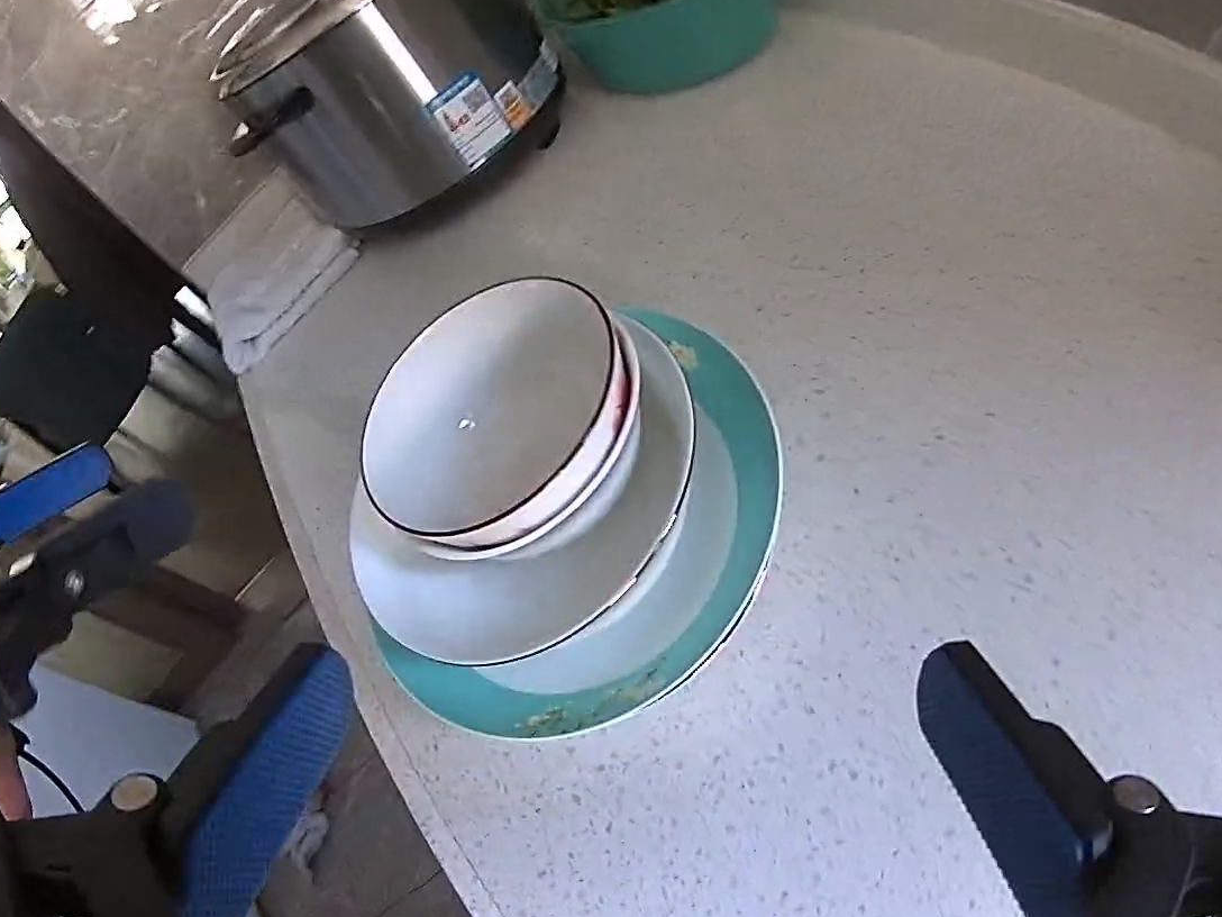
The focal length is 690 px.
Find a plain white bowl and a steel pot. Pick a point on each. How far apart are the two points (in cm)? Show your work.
Plain white bowl: at (520, 347), depth ≈ 27.3 cm
Steel pot: at (395, 73), depth ≈ 41.1 cm
Gap across the image ≈ 24.7 cm
Depth gap = 41.1 − 27.3 = 13.8 cm
Distance = √(gap across the image² + depth gap²) = √(24.7² + 13.8²) = 28.3 cm
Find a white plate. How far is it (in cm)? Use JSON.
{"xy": [490, 611], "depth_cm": 24.9}
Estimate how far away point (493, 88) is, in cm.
46.0
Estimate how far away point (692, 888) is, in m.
0.24
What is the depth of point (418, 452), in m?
0.27
